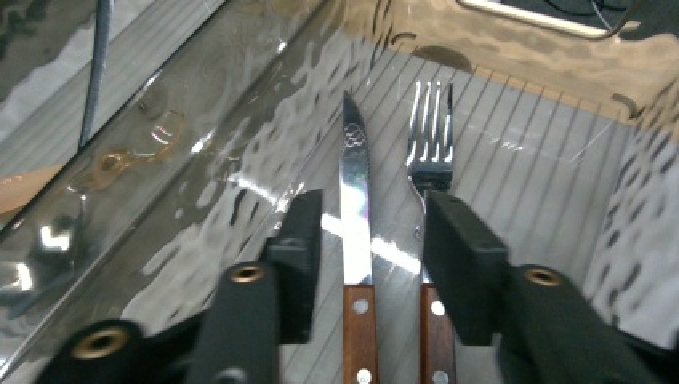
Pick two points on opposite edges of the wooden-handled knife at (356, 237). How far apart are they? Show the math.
True size ≈ 1.3 cm
Endpoints: (342, 239), (369, 237)
Size in the image = √((369 − 342)² + (239 − 237)²) = 27 px
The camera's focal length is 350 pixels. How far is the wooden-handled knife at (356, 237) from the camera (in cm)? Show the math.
Depth = focal length × true size ÷ size in the image = 350 × 1.3 ÷ 27 = 16.9 cm
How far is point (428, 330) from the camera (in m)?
0.143
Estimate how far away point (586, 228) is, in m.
0.168
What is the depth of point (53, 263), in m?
0.128
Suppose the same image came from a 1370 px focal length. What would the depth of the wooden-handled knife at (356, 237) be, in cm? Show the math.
Depth = focal length × true size ÷ size in the image = 1370 × 1.3 ÷ 27 = 66.0 cm
